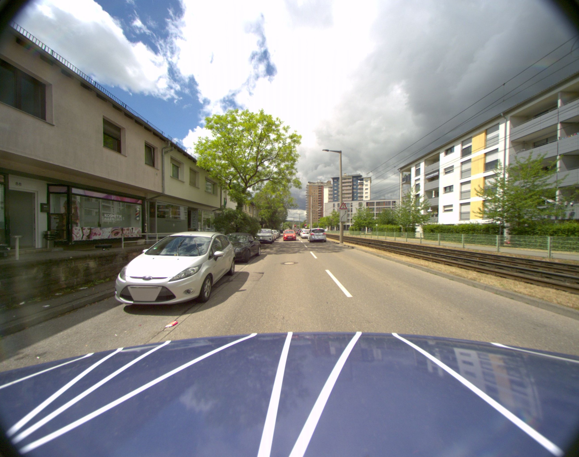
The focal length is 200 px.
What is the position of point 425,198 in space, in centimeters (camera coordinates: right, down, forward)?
(2278, -541, 3444)

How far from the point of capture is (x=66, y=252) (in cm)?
789

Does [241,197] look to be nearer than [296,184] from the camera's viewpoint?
Yes

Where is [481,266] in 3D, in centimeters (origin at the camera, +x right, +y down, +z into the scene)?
(844, 161, 900)

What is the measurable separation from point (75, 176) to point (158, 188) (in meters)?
4.15

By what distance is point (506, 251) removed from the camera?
44.2ft

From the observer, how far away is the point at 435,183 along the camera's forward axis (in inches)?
1253

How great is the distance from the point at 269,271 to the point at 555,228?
1980cm

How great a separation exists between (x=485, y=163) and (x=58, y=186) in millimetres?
35596

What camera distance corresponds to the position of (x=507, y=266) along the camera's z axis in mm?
9040

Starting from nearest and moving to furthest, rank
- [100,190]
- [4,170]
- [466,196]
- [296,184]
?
1. [4,170]
2. [100,190]
3. [296,184]
4. [466,196]

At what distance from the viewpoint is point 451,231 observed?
23187 mm

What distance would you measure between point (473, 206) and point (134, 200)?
3399cm

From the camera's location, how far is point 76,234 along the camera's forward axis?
7.81m

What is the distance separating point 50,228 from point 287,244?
52.2ft

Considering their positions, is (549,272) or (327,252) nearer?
(549,272)

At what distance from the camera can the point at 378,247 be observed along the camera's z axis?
1630 centimetres

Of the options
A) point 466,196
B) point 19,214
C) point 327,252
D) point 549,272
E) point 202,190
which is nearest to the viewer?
point 19,214

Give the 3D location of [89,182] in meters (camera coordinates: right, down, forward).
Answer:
(-8.59, -2.04, 8.67)

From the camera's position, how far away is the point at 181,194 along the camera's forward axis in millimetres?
14015

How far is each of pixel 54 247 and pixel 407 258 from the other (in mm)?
15455

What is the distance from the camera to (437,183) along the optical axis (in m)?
31.5

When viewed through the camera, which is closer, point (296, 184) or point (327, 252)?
point (327, 252)
